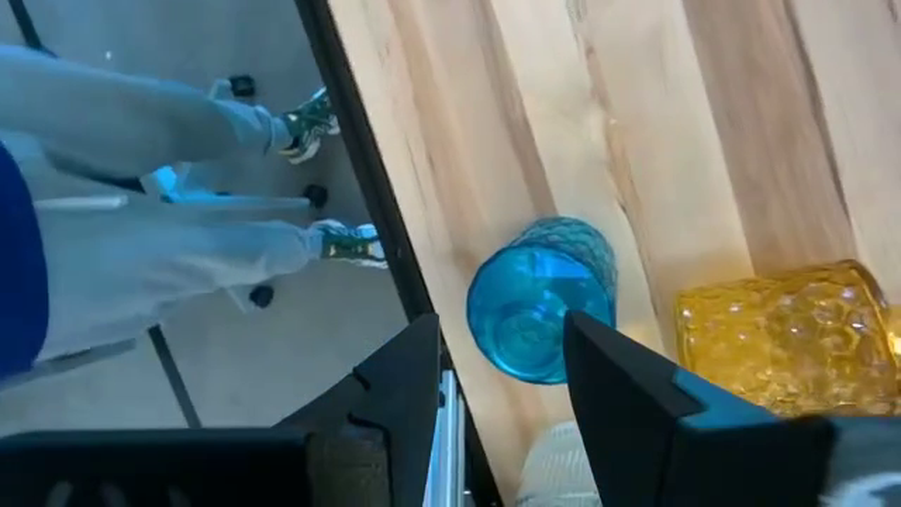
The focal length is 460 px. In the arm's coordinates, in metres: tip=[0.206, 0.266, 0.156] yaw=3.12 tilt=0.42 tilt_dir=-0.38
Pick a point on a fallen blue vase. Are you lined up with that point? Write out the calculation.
Fallen blue vase: pixel (538, 299)
Spot straight below the gripper: (561, 263)
Offset right in the picture: about -0.006 m
Offset up in the picture: about -0.011 m
Picture right, in the arm's axes = (cos(yaw), sin(yaw)) = (cos(3.12), sin(3.12)) = (-1.000, 0.022)
Picture up, in the arm's axes = (-sin(yaw), cos(yaw)) = (-0.022, -1.000)
Move = offset right * picture right + offset up * picture up = -0.006 * (-1.000, 0.022) + (-0.011) * (-0.022, -1.000) = (0.006, 0.011) m
Target = tip + move = (0.206, 0.266) + (0.006, 0.011) = (0.212, 0.277) m
Length of the move = sqrt(0.006^2 + 0.011^2) = 0.013 m
Lined up (within 0.02 m)? 0.013 < 0.02, so yes
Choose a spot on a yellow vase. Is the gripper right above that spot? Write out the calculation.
Yellow vase: pixel (789, 345)
Spot straight below the gripper: (561, 263)
Offset right in the picture: about 0.088 m
Offset up in the picture: about -0.033 m
Picture right, in the arm's axes = (cos(yaw), sin(yaw)) = (cos(3.12), sin(3.12)) = (-1.000, 0.022)
Picture up, in the arm's axes = (-sin(yaw), cos(yaw)) = (-0.022, -1.000)
Move = offset right * picture right + offset up * picture up = 0.088 * (-1.000, 0.022) + (-0.033) * (-0.022, -1.000) = (-0.087, 0.035) m
Target = tip + move = (0.206, 0.266) + (-0.087, 0.035) = (0.119, 0.301) m
Length of the move = sqrt((-0.087)^2 + 0.035^2) = 0.094 m
Lined up (within 0.02 m)? 0.094 >= 0.02, so no
